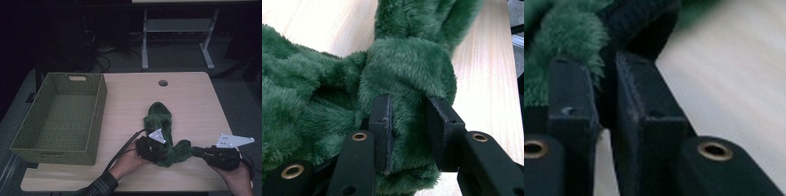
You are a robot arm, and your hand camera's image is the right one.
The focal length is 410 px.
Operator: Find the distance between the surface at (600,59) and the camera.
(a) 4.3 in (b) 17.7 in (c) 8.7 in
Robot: (a) 4.3 in
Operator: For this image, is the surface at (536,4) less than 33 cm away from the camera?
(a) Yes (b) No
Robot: (a) Yes
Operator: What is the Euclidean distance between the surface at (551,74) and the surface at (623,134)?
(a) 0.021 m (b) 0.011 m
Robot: (a) 0.021 m
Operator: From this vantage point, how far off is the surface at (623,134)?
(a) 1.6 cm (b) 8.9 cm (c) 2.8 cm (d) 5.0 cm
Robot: (b) 8.9 cm
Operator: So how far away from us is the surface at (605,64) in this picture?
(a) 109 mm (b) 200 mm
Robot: (a) 109 mm
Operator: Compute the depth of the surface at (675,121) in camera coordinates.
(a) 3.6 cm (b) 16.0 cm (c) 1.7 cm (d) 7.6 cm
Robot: (d) 7.6 cm
